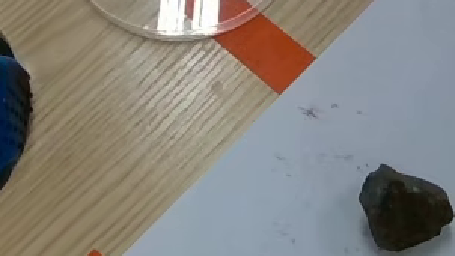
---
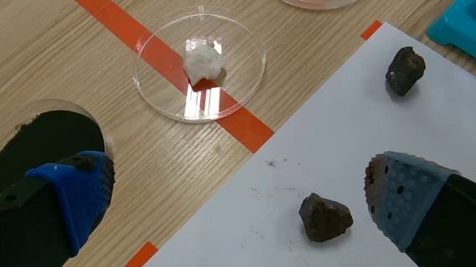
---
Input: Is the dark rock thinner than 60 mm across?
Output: yep
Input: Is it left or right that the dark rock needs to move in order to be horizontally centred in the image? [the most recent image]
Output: left
